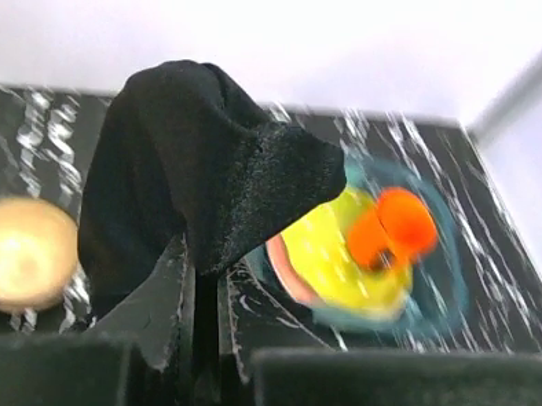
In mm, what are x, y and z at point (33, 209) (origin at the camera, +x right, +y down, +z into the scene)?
(-263, 8, 573)

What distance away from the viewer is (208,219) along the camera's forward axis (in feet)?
0.393

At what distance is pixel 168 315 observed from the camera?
0.288 ft

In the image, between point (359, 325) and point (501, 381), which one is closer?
point (501, 381)

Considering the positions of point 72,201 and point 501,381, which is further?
point 72,201

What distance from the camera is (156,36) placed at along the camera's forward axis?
0.713 metres

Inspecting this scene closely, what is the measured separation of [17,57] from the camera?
685 millimetres

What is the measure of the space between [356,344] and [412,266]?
0.167 meters

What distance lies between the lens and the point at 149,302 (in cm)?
9.4

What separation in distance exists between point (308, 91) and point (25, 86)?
0.439 meters

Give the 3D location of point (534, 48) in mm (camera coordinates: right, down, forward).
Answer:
(434, -256, 914)

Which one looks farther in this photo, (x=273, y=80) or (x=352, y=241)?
(x=273, y=80)

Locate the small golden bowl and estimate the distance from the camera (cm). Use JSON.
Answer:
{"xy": [17, 251], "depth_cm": 58.8}

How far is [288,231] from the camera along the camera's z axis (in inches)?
28.65

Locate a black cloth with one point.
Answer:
(193, 161)

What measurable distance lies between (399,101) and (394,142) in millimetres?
77

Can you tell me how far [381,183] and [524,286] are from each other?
0.285m

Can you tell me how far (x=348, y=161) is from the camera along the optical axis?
0.792m

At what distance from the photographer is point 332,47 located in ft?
2.651
